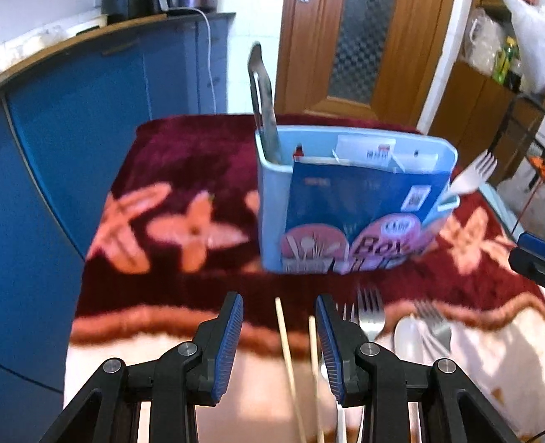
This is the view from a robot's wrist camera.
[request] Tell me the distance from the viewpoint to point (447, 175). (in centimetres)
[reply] 15.9 centimetres.
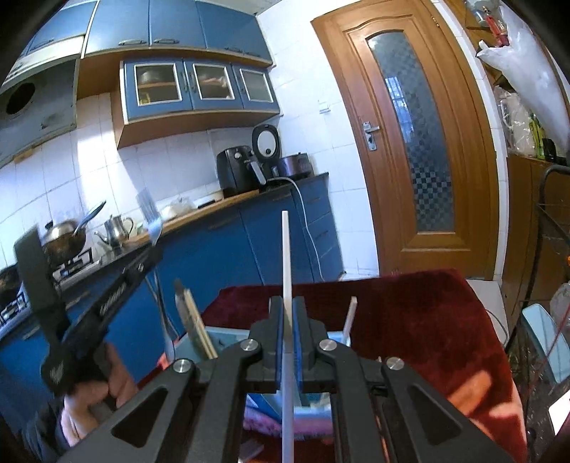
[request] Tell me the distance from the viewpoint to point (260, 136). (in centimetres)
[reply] 137.3 centimetres.
